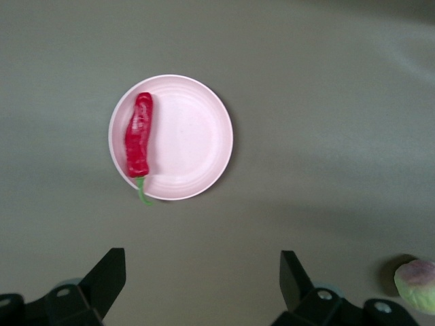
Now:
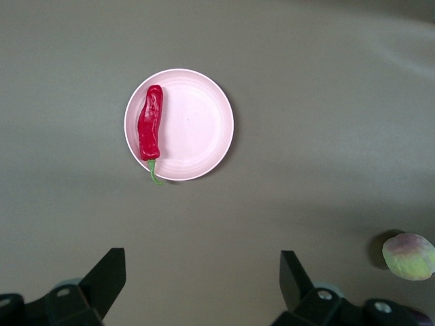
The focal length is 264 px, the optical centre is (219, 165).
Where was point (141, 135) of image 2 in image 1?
[128, 149]
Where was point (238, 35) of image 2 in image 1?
[239, 38]
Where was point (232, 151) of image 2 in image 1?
[230, 167]
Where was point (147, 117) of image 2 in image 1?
[135, 129]
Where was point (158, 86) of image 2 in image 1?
[148, 94]
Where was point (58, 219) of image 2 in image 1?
[35, 239]
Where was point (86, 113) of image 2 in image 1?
[67, 122]
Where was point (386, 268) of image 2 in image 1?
[398, 297]
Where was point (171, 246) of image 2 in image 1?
[162, 271]
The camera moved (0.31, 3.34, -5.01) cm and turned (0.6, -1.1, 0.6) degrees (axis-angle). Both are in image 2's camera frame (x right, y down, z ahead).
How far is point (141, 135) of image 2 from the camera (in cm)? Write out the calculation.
Match in image 1: (128, 149)
Lens distortion: small
Without the rotation = (128, 149) rotated by (-0.6, 1.1, -0.6) degrees = (134, 153)
Parallax in y = 153 - 135 = 18 px
Pixels from centre = 153 - 165 = -12 px
Depth = (focal length * move down - pixels from centre * move ahead) / parallax = (264 * 3.34 - (-12) * (-5.01)) / 18 = (881.76 - 60.12) / 18 = 821.64 / 18 = 45.6 cm
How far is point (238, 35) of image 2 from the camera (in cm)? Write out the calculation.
Match in image 1: (239, 38)
Lens distortion: small
Without the rotation = (239, 38) rotated by (-0.6, 1.1, -0.6) degrees = (243, 41)
Parallax in y = 41 - 35 = 6 px, too small to triangulate
Depth ~ 47.4 cm
